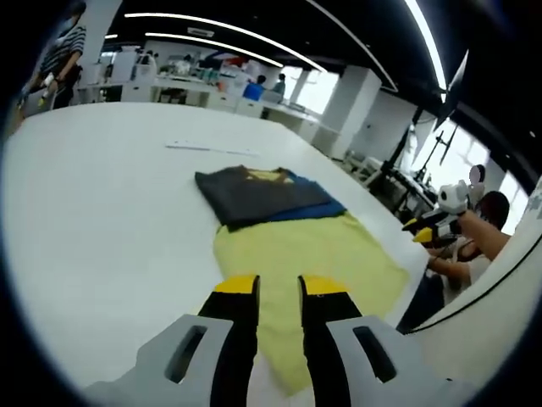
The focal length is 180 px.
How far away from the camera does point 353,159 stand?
316.1cm

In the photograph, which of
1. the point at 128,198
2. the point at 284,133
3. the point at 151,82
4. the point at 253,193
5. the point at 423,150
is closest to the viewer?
the point at 128,198

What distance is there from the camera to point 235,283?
0.094 meters

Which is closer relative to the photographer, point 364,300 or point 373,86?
point 364,300

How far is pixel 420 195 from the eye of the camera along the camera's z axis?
0.581 meters

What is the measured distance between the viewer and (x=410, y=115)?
315.1cm

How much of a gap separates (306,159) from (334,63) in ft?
15.479

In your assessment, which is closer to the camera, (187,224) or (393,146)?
(187,224)

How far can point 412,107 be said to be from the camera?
305.1cm

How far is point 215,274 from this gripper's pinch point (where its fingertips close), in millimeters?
113

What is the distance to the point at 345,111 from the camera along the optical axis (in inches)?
137.64

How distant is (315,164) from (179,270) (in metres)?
0.617

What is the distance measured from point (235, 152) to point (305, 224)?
11.84 inches

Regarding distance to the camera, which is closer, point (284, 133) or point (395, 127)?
point (284, 133)

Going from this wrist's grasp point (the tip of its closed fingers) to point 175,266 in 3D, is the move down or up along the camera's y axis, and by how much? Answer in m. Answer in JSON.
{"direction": "down", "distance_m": 0.029}

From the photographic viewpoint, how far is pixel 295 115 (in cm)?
264.8

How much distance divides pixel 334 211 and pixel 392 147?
172.83 inches

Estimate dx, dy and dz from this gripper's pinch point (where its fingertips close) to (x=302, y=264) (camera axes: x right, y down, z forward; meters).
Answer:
(0.039, 0.048, 0.137)

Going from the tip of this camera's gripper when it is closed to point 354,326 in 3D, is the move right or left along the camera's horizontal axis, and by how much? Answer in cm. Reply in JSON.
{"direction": "right", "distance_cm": 3.4}

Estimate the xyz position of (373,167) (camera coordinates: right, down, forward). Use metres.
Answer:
(1.181, -0.411, 1.989)

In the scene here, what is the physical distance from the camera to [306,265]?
0.263 metres

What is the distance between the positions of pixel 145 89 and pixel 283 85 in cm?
321.8

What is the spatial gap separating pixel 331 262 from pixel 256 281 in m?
0.224

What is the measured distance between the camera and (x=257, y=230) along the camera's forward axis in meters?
0.284

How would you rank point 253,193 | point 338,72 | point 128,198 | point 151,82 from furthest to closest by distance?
point 338,72 → point 151,82 → point 253,193 → point 128,198

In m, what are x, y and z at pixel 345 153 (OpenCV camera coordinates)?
(1.356, -0.959, 3.371)

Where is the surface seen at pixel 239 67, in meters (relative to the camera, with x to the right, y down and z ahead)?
(-1.331, -4.489, 4.760)
